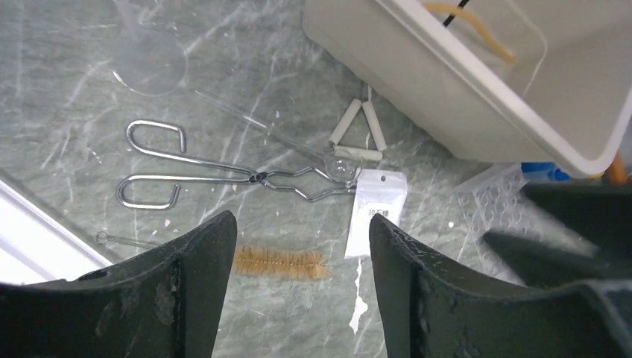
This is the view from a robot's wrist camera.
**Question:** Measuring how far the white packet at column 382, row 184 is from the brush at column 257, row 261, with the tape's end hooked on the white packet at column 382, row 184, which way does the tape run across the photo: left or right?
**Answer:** left

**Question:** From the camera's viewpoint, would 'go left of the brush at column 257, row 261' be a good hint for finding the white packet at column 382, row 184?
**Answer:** no

